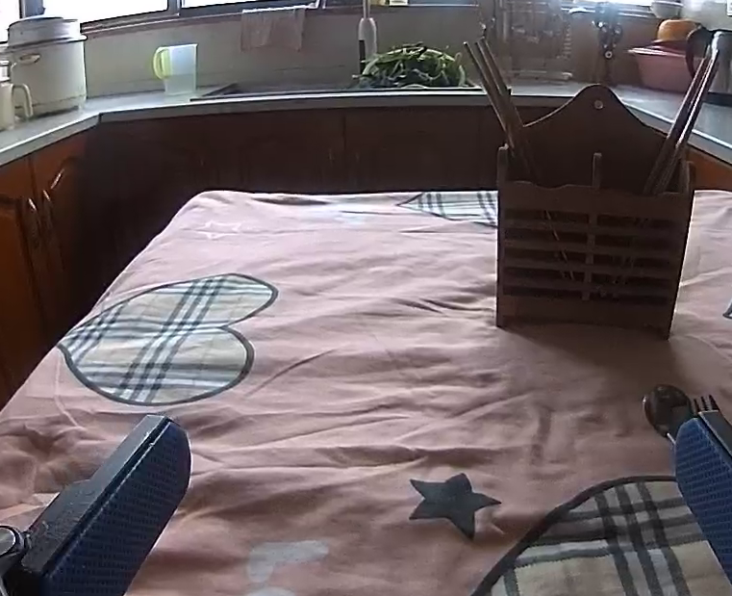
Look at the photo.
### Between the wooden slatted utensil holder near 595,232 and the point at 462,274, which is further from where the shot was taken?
the point at 462,274

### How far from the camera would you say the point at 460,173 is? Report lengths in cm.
153.6 cm

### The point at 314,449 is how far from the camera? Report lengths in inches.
12.9 in

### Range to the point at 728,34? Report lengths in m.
1.319 m

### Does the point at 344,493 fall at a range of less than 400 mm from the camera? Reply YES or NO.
YES

